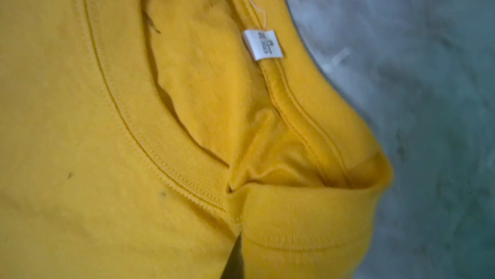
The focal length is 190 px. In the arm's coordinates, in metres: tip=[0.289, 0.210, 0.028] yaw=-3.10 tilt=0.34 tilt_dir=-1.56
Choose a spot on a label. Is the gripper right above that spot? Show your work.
Label: at (260, 41)
Where the gripper would land: (260, 230)
Gap right in the picture: about 0.000 m
Gap up in the picture: about 0.095 m
Picture right, in the arm's axes = (cos(yaw), sin(yaw)) = (cos(-3.10), sin(-3.10)) = (-0.999, -0.042)
Picture up, in the arm's axes = (-sin(yaw), cos(yaw)) = (0.042, -0.999)
Move = gap right * picture right + gap up * picture up = 0.000 * (-0.999, -0.042) + 0.095 * (0.042, -0.999) = (0.004, -0.095) m
Goal = tip + move = (0.289, 0.210) + (0.004, -0.095) = (0.293, 0.115) m
Distance to move = sqrt(0.004^2 + (-0.095)^2) = 0.095 m
Lined up (within 0.02 m)? 0.095 >= 0.02, so no
